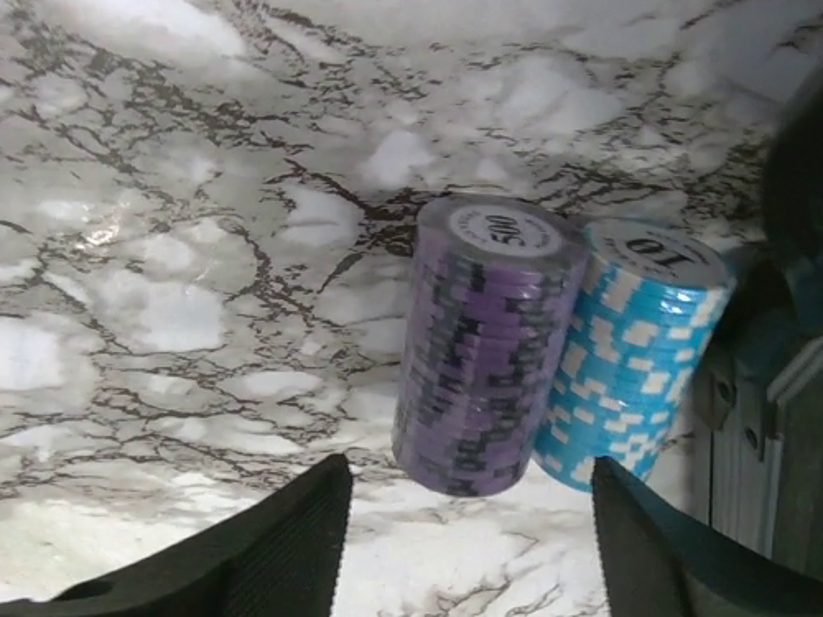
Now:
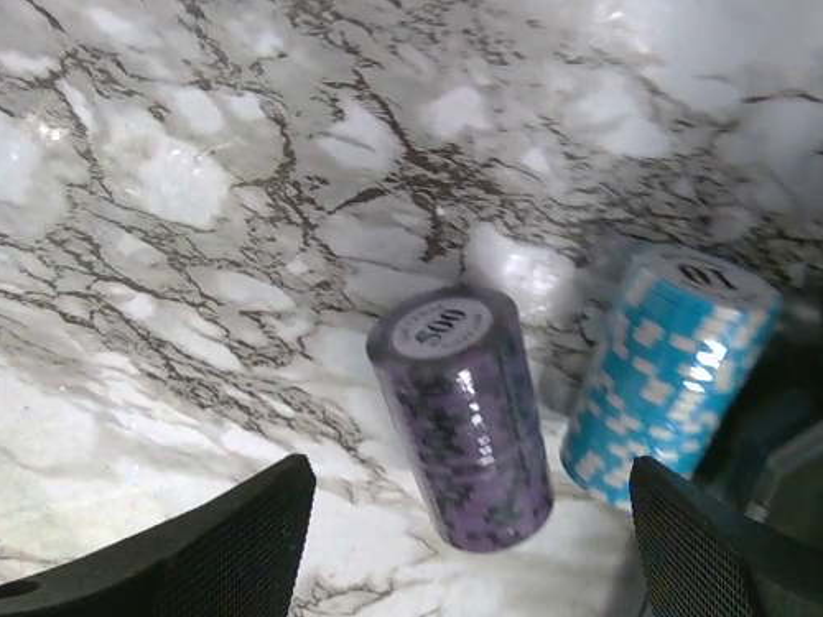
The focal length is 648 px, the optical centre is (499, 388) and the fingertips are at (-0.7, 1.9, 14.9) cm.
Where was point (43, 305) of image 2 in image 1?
[114, 456]
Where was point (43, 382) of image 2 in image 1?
[142, 516]
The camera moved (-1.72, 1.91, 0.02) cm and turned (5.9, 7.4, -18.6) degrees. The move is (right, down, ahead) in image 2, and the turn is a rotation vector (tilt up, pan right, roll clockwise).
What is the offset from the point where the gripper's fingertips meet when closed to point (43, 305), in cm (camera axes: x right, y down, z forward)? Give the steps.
Same point in image 1: (114, 456)
Lens distortion: small
With the camera's turn undone = (114, 456) rotated by (-5.9, -7.4, 18.6) degrees = (-24, 378)
Shift in y = 378 − 305 = 73 px
Pixels from centre = 378 − 388 = -10 px
Depth = (focal length × move down − pixels from centre × move ahead) / shift = (648 × 1.91 − (-10) × 0.02) / 73 = (1237.68 − (-0.2)) / 73 = 1237.88 / 73 = 17.0 cm
Right of the camera = (x − centre x) × depth / focal length = (43 − 499) × 17.0 / 648 = -12.0 cm
Down from the camera = (y − centre y) × depth / focal length = (305 − 388) × 17.0 / 648 = -2.2 cm
Offset = (right, down, depth) − fingertips = (-12.0, -2.2, 17.0) − (-0.7, 1.9, 14.9) = (-11.3, -4.1, 2.1) cm
Between the fingers? no
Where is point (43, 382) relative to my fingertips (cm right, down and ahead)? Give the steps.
Same point in image 1: (142, 516)
Lens distortion: small
With the camera's turn undone = (142, 516) rotated by (-5.9, -7.4, 18.6) degrees = (-20, 451)
Shift in y = 451 − 382 = 69 px
Pixels from centre = 451 − 388 = 63 px
Depth = (focal length × move down − pixels from centre × move ahead) / shift = (648 × 1.91 − 63 × 0.02) / 69 = (1237.68 − 1.26) / 69 = 1236.42 / 69 = 17.9 cm
Right of the camera ≈ -12.8 cm
Down from the camera ≈ -0.2 cm
Offset = (right, down, depth) − fingertips = (-12.8, -0.2, 17.9) − (-0.7, 1.9, 14.9) = (-12.1, -2.1, 3.0) cm
Between the fingers? no
